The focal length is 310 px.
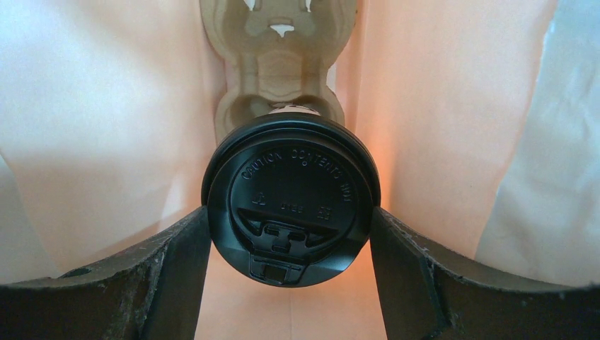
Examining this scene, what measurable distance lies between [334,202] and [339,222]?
1.0cm

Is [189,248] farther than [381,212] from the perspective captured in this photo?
No

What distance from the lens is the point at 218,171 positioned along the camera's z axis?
0.436 feet

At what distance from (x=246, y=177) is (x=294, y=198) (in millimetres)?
23

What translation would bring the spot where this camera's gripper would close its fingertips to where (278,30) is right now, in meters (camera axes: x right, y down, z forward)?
(-0.009, -0.102, 0.027)

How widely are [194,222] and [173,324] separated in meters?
0.037

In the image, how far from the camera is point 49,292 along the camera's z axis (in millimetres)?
49

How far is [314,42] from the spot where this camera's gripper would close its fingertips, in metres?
0.101

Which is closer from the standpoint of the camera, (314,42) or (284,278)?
(284,278)

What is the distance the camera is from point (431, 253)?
0.091 metres

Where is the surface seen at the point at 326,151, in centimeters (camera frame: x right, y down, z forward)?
(1.1, -0.8, 12.7)

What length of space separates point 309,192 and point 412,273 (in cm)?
5.6

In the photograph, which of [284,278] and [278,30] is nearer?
[284,278]

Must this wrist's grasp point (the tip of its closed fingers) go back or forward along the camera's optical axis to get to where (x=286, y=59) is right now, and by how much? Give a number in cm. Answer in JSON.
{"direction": "forward", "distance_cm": 3.5}

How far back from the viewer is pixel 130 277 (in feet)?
0.238

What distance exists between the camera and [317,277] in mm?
148

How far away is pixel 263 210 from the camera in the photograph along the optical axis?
13.9 cm

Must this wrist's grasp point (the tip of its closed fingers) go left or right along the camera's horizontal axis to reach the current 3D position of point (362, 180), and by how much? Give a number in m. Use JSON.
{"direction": "right", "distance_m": 0.031}

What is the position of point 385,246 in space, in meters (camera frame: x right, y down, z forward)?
(0.034, 0.030, 0.122)

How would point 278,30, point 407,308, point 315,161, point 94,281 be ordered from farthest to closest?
point 278,30
point 315,161
point 407,308
point 94,281

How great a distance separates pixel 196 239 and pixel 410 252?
0.254ft

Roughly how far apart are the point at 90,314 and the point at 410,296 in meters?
0.084

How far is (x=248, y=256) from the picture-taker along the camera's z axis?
0.477ft

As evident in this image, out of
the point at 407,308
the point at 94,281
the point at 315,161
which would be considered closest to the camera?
the point at 94,281

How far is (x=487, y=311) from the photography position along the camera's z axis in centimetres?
5.8

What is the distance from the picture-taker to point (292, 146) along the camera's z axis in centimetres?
12.7

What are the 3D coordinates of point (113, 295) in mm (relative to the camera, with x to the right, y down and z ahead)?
(-40, 26, 65)
